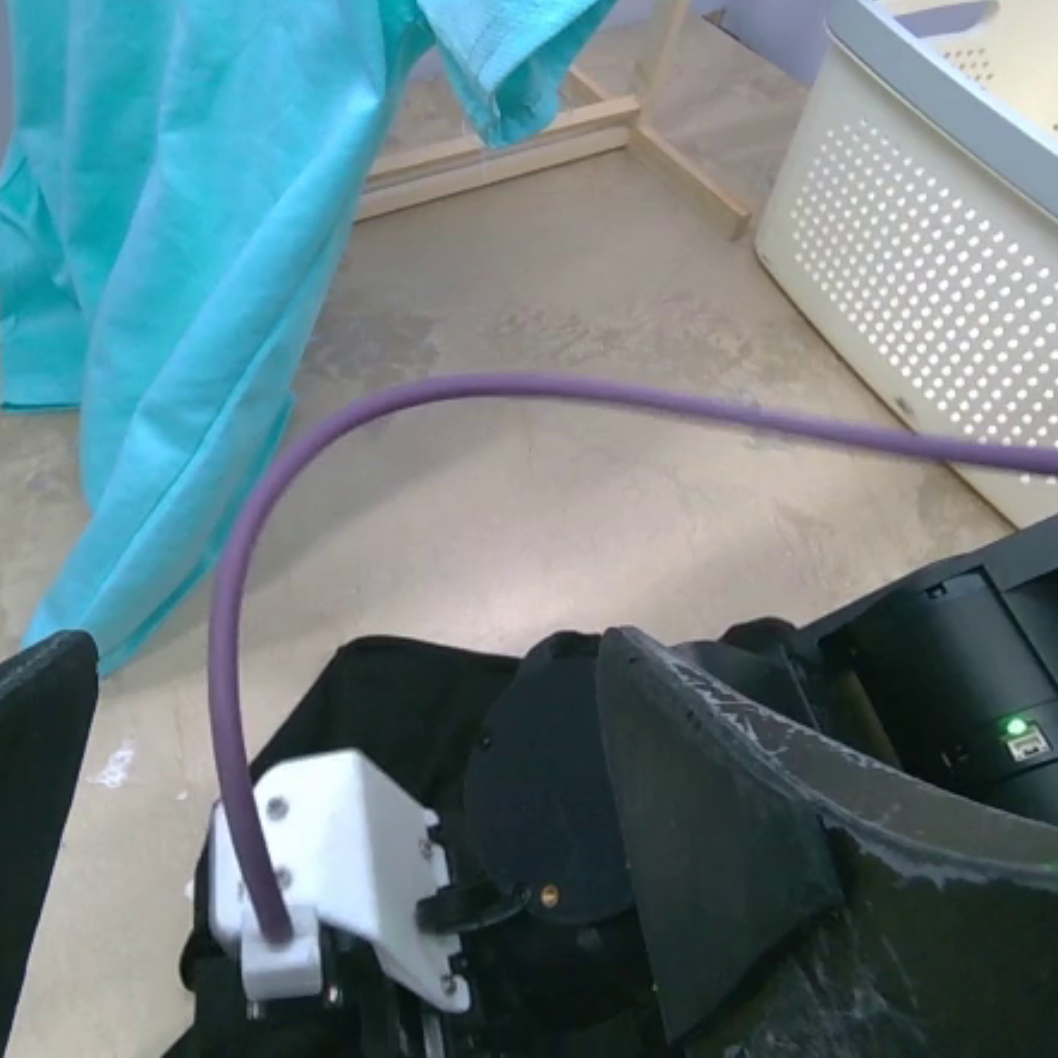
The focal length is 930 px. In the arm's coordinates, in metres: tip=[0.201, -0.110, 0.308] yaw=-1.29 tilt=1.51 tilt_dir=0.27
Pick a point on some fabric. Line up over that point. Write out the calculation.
Fabric: at (211, 63)
Going straight down, the gripper lands at: (332, 873)
Error right in the picture ≈ -0.059 m
Error up in the picture ≈ 0.293 m
Picture right, in the arm's axes = (cos(yaw), sin(yaw)) = (cos(-1.29), sin(-1.29)) = (0.277, -0.961)
Picture up, in the arm's axes = (-sin(yaw), cos(yaw)) = (0.961, 0.277)
Move = error right * picture right + error up * picture up = -0.059 * (0.277, -0.961) + 0.293 * (0.961, 0.277) = (0.265, 0.138) m
Target = tip + move = (0.201, -0.110) + (0.265, 0.138) = (0.466, 0.028) m
Distance to move = sqrt(0.265^2 + 0.138^2) = 0.299 m
Already lined up (within 0.02 m)? 0.299 >= 0.02, so no
